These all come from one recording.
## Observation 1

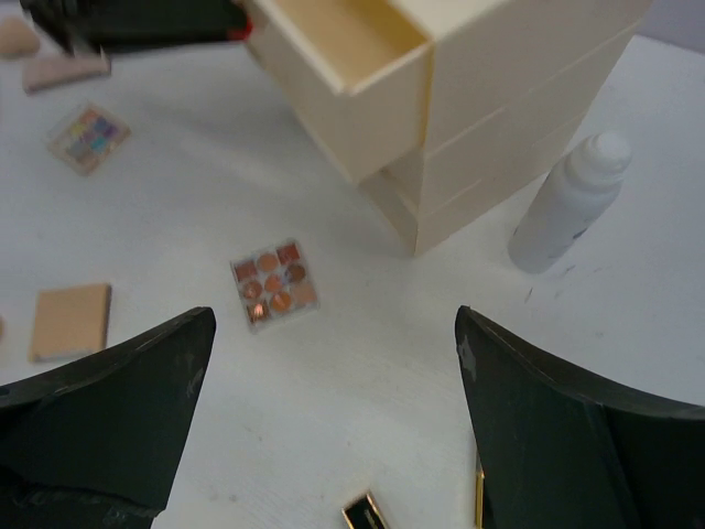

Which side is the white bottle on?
Right
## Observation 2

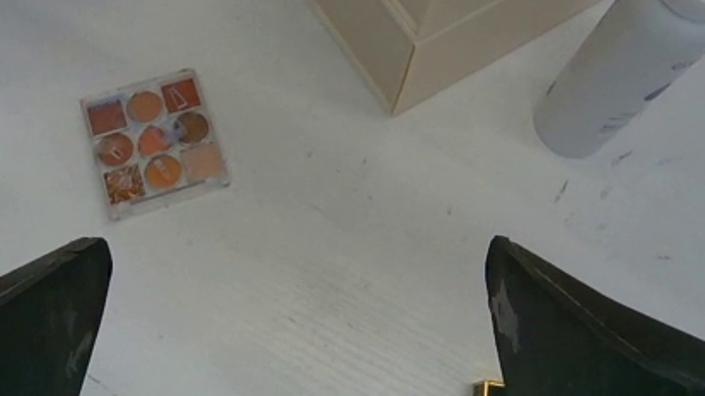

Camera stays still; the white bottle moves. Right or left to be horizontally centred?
Left
